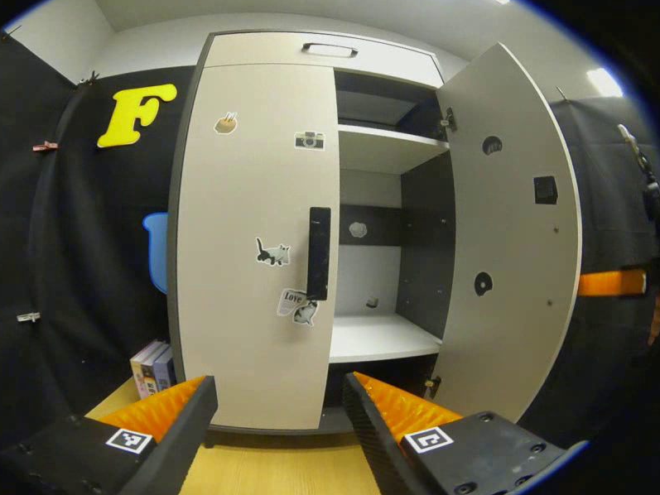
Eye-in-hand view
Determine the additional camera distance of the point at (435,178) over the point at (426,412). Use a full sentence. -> The point at (435,178) sits deeper in the scene than the point at (426,412), by 45.5 cm.
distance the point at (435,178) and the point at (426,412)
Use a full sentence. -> From the point at (435,178) to the point at (426,412) it is 55.8 cm.
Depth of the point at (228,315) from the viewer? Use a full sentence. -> The distance from the camera to the point at (228,315) comes out to 38.3 cm.
